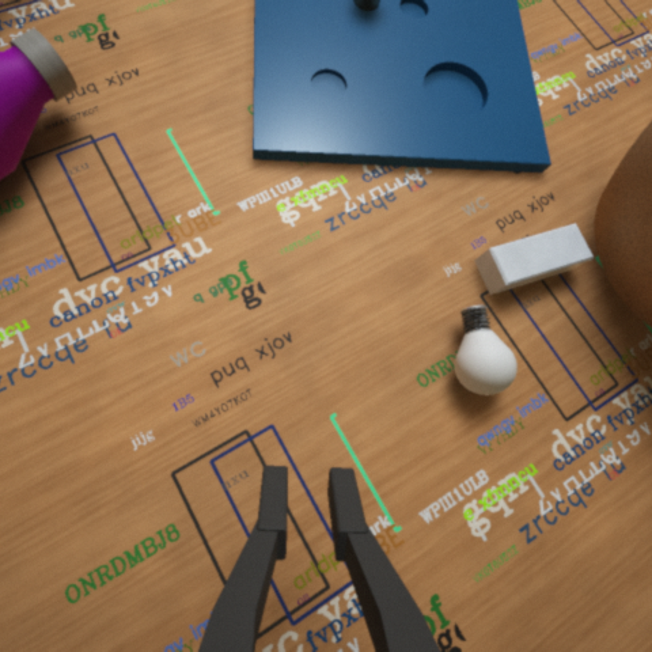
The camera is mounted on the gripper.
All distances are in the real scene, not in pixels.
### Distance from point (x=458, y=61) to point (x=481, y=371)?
8.4 inches

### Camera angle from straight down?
18°

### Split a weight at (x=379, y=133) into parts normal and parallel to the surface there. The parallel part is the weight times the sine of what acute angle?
0°

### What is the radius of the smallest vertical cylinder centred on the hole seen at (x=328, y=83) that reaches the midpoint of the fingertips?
9.1 inches

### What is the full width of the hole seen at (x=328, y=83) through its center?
0.9 inches

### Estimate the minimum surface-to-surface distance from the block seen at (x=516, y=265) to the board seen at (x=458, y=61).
1.8 inches

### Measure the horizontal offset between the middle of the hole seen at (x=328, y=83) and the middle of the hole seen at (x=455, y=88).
3.3 inches

